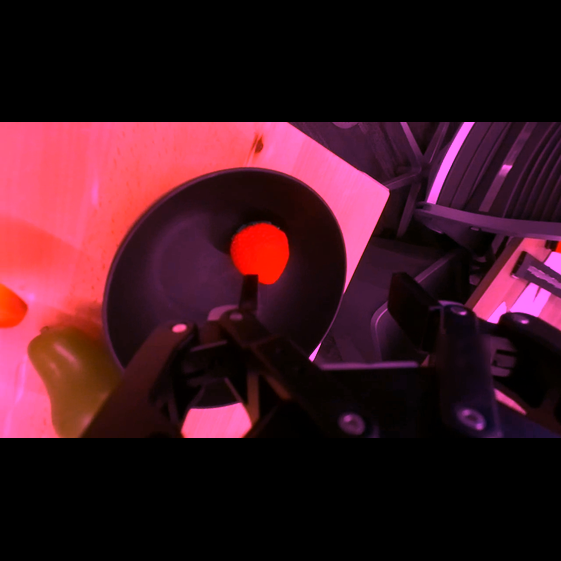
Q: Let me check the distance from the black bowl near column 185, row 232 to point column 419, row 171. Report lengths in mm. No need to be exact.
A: ~1420 millimeters
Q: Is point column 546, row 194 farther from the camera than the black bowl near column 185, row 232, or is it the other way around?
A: point column 546, row 194
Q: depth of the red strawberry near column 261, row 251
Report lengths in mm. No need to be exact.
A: ~229 millimeters
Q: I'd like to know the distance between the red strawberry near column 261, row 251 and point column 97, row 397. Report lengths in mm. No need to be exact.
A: ~139 millimeters
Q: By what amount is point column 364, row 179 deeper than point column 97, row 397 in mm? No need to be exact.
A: ~114 millimeters
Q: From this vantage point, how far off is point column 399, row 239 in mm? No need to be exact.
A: ~1548 millimeters
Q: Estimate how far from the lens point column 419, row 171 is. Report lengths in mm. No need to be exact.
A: ~1406 millimeters
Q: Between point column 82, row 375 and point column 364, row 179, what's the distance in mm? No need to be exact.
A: ~282 millimeters
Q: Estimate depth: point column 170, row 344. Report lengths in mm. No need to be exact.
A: ~102 millimeters
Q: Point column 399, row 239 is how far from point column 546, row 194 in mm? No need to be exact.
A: ~705 millimeters
